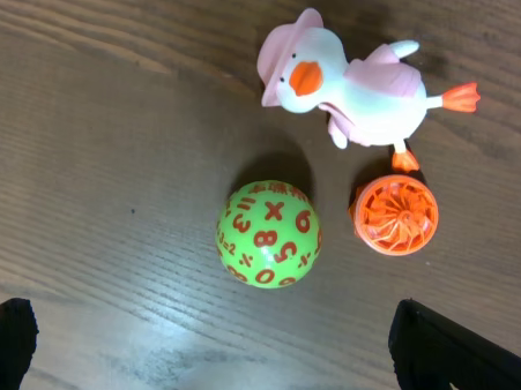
If a zoomed-in crop is centered on the orange ribbed wheel @ [396, 215] and I want it on the green ball @ [268, 229] instead, which way do I slide the crop, left or right? left
Suppose the green ball @ [268, 229] leans over sideways onto the orange ribbed wheel @ [396, 215]. Which side of the green ball @ [268, 229] should be propped, left or right, camera's view? right
